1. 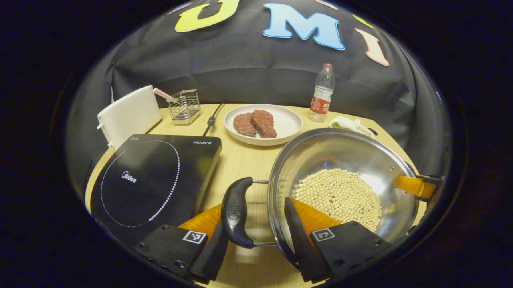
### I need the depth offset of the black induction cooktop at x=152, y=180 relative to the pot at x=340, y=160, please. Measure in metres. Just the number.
-0.081

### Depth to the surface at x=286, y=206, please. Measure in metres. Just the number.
0.124

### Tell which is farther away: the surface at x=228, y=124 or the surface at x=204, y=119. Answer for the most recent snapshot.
surface at x=204, y=119

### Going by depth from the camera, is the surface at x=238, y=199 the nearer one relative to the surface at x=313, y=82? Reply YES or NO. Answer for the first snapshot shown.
YES

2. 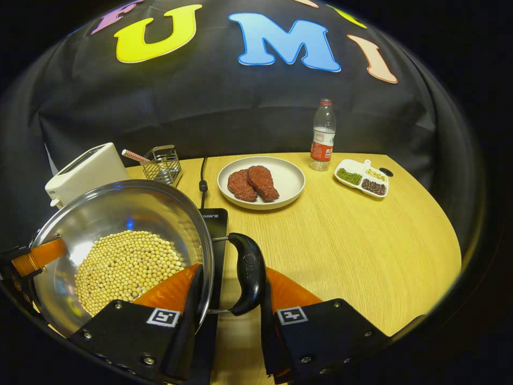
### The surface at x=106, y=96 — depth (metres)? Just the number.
0.326

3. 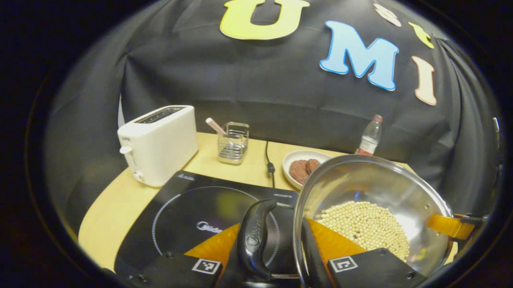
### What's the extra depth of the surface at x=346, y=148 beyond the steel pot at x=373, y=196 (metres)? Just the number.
0.395

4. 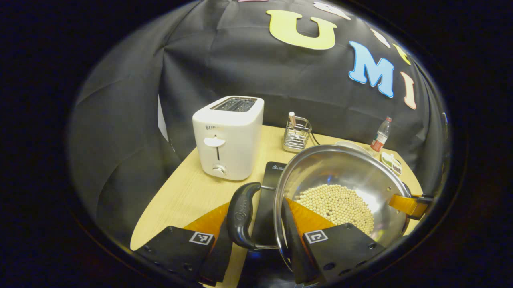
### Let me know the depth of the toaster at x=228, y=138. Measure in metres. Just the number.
0.230

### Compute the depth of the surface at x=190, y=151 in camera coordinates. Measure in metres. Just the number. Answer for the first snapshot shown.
0.197

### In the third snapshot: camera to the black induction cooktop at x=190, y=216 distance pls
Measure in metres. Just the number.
0.220

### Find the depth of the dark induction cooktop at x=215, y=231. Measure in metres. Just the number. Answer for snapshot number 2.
0.236

